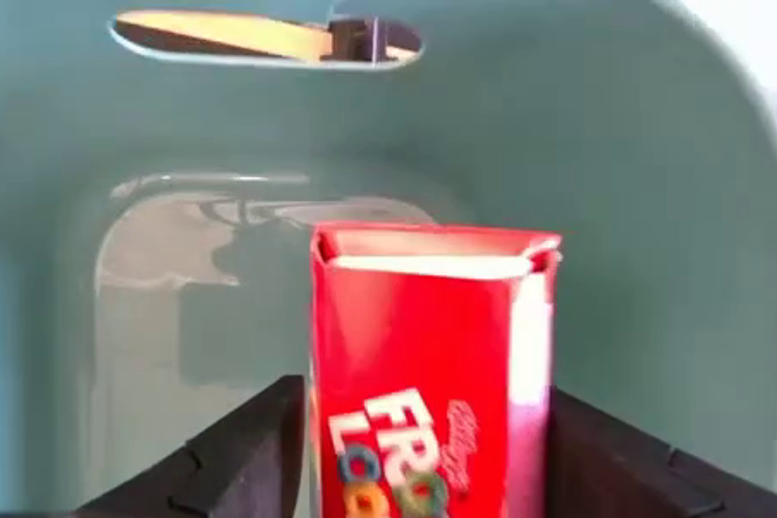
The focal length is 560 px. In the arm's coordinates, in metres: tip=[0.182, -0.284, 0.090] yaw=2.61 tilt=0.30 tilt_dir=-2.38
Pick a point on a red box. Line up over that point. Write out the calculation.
Red box: at (425, 413)
Spot straight below the gripper: (416, 401)
Error right in the image ≈ -0.004 m
Error up in the image ≈ 0.005 m, ignoring height (the point only appears below the landing spot because of the viewpoint)
Image right, in the arm's axes = (cos(yaw), sin(yaw)) = (cos(2.61), sin(2.61)) = (-0.862, 0.507)
Image up, in the arm's axes = (-sin(yaw), cos(yaw)) = (-0.507, -0.862)
Move = error right * image right + error up * image up = -0.004 * (-0.862, 0.507) + 0.005 * (-0.507, -0.862) = (0.001, -0.006) m
New position = tip + move = (0.182, -0.284) + (0.001, -0.006) = (0.183, -0.290) m
Distance to move = sqrt(0.001^2 + (-0.006)^2) = 0.006 m
Lined up to begin with (within 0.02 m)? 0.006 < 0.02, so yes
